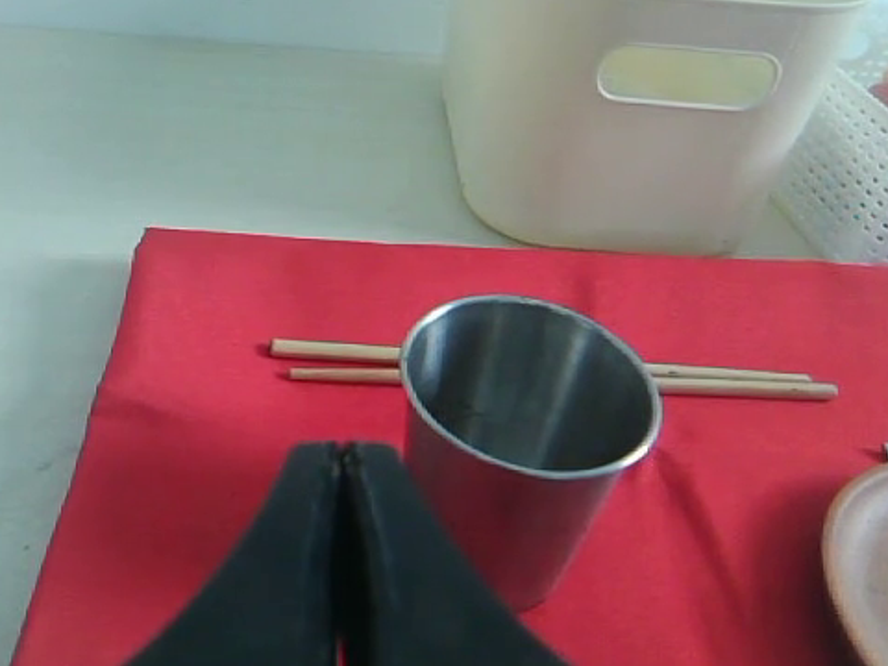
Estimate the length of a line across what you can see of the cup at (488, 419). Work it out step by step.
True size ≈ 6.9 cm
Opposite edges: (401, 357), (603, 500)
Apparent size = √((603 − 401)² + (500 − 357)²) = 247 px
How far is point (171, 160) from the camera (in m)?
0.521
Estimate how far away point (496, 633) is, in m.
0.075
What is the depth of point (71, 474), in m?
0.333
